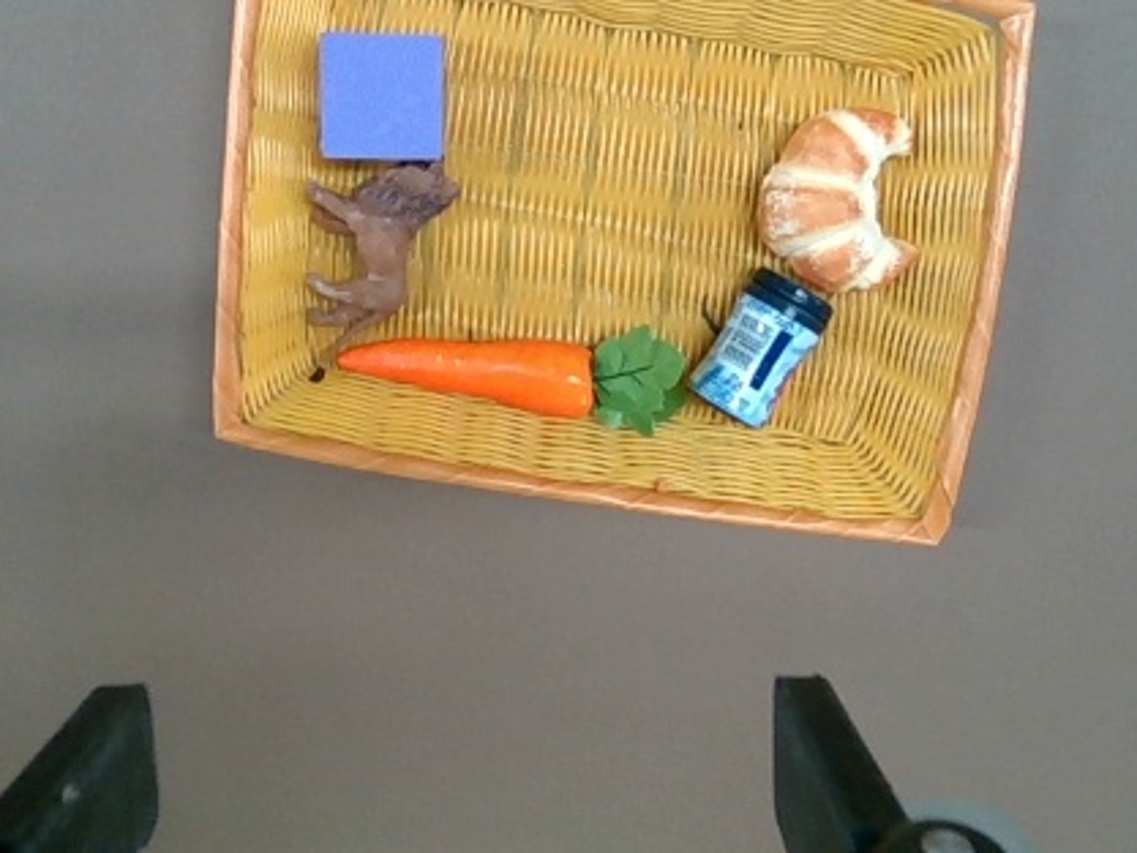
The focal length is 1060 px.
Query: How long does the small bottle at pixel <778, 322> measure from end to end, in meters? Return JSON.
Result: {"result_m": 0.077}
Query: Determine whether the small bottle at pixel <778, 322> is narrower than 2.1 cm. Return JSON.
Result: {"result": false}
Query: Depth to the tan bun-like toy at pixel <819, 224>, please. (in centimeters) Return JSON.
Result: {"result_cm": 54.8}
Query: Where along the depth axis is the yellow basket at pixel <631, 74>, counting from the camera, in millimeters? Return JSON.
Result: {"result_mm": 580}
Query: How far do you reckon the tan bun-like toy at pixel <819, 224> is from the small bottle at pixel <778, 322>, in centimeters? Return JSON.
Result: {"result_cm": 5.5}
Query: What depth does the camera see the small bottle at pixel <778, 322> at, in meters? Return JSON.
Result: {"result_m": 0.558}
